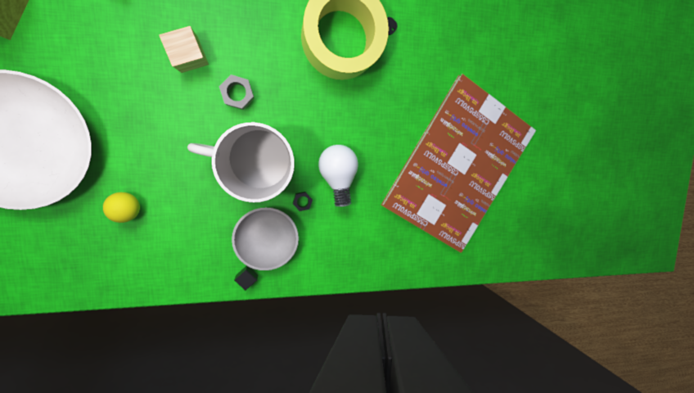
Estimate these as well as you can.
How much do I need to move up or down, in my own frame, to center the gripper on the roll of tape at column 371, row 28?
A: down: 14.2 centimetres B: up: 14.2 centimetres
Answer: B
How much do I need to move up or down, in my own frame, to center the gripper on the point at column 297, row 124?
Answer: up: 1.6 centimetres
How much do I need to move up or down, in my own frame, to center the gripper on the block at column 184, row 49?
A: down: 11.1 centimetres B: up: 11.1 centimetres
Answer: B
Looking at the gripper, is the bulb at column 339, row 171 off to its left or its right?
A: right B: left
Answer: B
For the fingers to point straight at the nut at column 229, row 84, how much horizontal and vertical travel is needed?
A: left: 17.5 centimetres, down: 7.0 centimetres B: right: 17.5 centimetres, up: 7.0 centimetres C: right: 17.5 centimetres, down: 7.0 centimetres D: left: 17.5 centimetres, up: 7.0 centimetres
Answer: D
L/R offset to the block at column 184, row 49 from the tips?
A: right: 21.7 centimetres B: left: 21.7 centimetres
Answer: B
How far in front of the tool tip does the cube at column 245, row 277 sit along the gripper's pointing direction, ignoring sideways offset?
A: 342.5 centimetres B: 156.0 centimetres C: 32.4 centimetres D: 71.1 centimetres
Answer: C
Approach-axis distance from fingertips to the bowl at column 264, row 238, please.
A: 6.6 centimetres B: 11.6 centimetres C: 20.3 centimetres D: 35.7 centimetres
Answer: D
